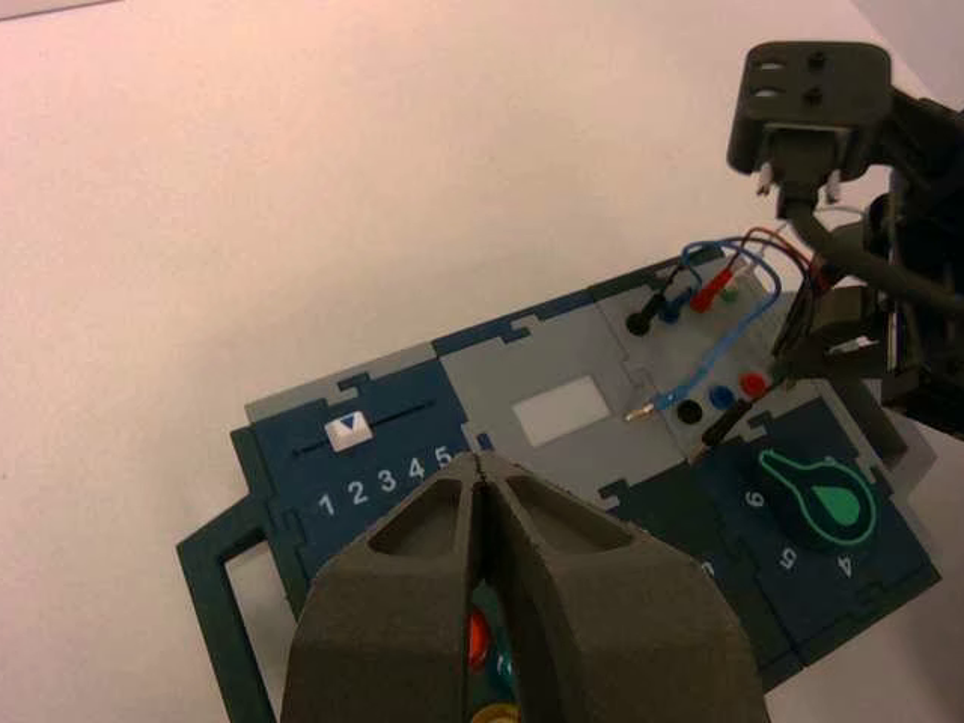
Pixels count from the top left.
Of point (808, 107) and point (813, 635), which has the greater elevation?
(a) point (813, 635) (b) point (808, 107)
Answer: b
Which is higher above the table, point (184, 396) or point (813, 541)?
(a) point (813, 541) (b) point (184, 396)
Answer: a
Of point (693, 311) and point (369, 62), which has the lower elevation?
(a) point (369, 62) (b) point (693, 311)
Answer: a
